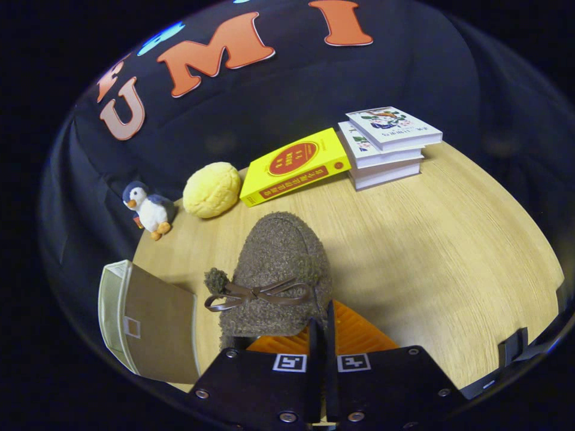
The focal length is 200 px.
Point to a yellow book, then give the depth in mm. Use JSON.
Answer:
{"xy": [294, 164], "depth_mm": 439}

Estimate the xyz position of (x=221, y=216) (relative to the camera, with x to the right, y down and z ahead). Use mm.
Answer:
(-179, 1, 508)

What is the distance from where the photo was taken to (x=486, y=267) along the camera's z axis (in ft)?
0.56

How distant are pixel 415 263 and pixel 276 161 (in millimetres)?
418

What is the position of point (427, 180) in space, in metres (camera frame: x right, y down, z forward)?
(0.280, -0.087, 0.320)

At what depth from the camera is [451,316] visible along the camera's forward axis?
158 millimetres

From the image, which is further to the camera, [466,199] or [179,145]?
[179,145]

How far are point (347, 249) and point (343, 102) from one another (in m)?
0.52

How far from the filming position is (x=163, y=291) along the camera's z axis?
0.28 metres

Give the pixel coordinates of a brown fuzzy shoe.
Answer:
[279, 269]

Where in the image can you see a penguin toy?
(147, 208)

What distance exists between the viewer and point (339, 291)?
0.26 meters

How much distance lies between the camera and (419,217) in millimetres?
281

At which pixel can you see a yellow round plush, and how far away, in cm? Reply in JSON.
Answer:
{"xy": [211, 190], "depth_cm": 45.7}

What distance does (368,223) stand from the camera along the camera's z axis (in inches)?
12.62

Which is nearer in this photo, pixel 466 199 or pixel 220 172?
pixel 466 199

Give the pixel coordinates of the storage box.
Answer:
[144,317]

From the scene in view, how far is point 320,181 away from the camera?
17.73 inches

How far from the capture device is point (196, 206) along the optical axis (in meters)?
0.47

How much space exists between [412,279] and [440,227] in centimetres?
11.7

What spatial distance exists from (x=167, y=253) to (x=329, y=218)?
0.49 meters

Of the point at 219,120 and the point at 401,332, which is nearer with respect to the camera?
the point at 401,332

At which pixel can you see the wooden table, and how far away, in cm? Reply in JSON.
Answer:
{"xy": [444, 252], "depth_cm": 22.4}
